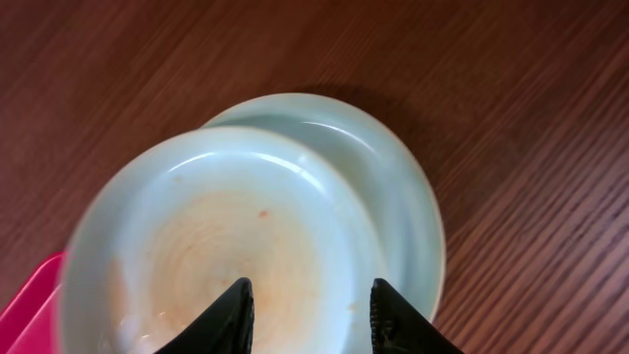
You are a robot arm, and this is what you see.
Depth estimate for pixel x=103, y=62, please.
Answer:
Estimated at 10.8 inches.
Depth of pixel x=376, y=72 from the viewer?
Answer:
Depth: 8.4 inches.
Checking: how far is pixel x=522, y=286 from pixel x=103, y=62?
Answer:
It comes to 13.9 inches.
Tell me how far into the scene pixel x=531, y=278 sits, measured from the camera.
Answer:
It's about 6.9 inches away.
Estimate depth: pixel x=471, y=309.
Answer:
7.1 inches.
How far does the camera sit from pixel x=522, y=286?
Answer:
The depth is 6.9 inches.
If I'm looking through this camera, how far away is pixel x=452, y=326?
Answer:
Looks like 7.1 inches.
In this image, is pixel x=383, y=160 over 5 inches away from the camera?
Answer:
yes
